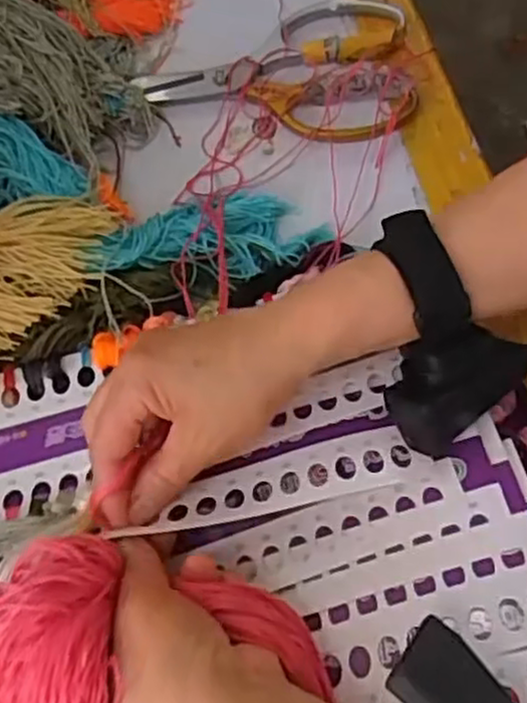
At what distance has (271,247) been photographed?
0.43 meters

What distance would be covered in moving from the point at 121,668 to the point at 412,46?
15.37 inches

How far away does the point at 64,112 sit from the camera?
0.43 m

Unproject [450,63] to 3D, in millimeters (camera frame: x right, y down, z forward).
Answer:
(346, -532, 1256)

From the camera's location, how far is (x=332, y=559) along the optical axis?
358mm

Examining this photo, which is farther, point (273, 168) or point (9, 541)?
point (273, 168)

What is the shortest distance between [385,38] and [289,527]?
1.040 ft

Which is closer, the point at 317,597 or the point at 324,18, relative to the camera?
the point at 317,597

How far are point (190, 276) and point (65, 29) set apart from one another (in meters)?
0.19

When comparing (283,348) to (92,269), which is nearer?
(283,348)

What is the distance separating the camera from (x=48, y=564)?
0.33m

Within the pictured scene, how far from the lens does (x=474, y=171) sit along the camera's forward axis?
439 mm

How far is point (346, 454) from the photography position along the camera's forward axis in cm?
36.1

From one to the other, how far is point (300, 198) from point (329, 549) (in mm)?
205

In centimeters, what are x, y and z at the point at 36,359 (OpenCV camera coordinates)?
(-12.4, 0.1, 41.8)

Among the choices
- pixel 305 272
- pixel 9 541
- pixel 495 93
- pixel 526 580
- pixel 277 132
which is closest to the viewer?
pixel 526 580

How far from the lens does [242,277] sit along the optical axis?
43.5 cm

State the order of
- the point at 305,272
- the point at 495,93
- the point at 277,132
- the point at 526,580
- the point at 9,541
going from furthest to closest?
the point at 495,93 → the point at 277,132 → the point at 305,272 → the point at 9,541 → the point at 526,580

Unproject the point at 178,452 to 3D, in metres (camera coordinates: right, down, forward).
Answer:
(-0.037, 0.042, 0.343)

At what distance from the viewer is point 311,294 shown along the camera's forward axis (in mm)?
331

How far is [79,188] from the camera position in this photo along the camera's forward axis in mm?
420

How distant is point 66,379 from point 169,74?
0.21 metres

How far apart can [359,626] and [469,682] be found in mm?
71
